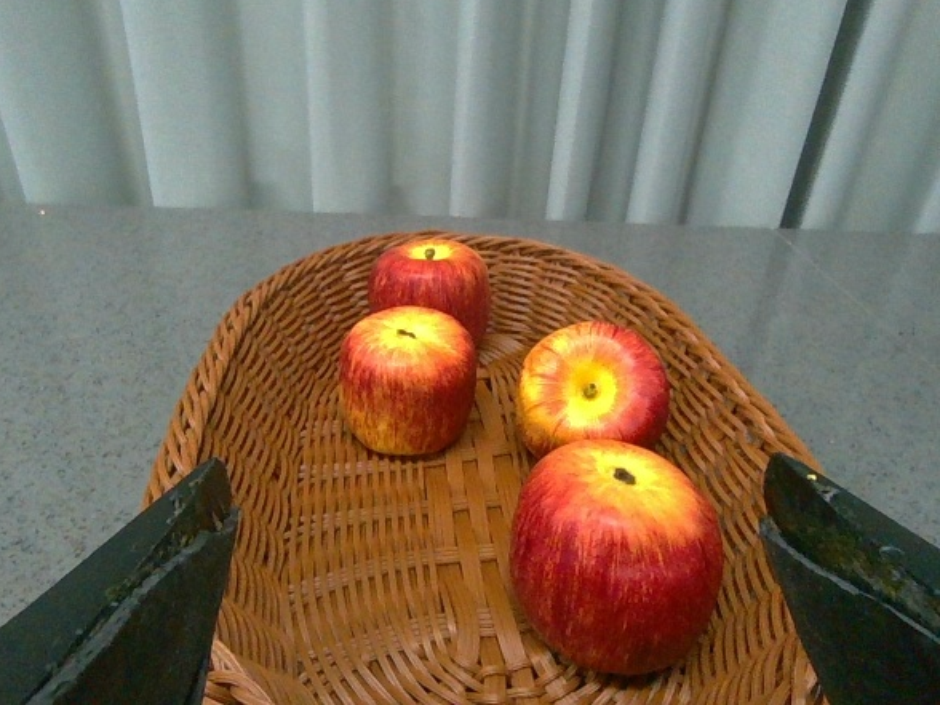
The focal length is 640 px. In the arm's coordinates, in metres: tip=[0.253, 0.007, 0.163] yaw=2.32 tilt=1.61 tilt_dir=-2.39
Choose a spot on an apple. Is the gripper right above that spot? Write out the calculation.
Apple: pixel (614, 537)
Spot straight below the gripper: below the image
Gap right in the image ~ 0.050 m
Gap up in the image ~ 0.059 m
Image right, in the arm's axes = (cos(yaw), sin(yaw)) = (cos(2.32), sin(2.32)) = (-0.681, 0.732)
Image up, in the arm's axes = (-sin(yaw), cos(yaw)) = (-0.732, -0.681)
Move = gap right * image right + gap up * image up = 0.050 * (-0.681, 0.732) + 0.059 * (-0.732, -0.681) = (-0.077, -0.004) m
Goal = tip + move = (0.253, 0.007) + (-0.077, -0.004) = (0.176, 0.003) m
Distance to move = sqrt((-0.077)**2 + (-0.004)**2) = 0.077 m
Lined up (within 0.02 m)? 0.077 >= 0.02, so no
